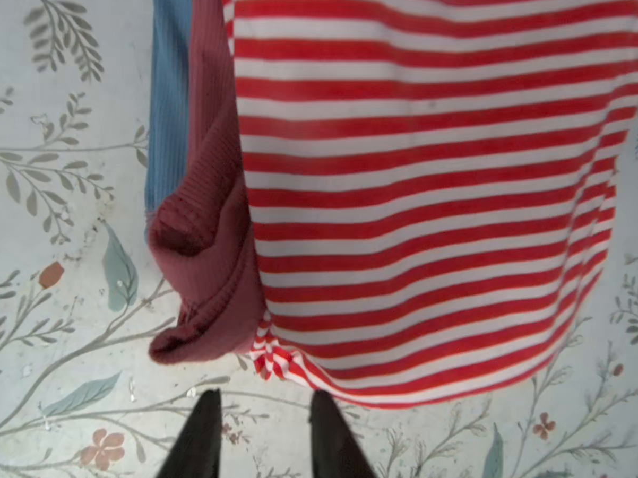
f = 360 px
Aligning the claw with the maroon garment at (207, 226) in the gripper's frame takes 20 millimeters left and 37 millimeters up.
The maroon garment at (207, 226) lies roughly 51 millimeters from the fingertips.
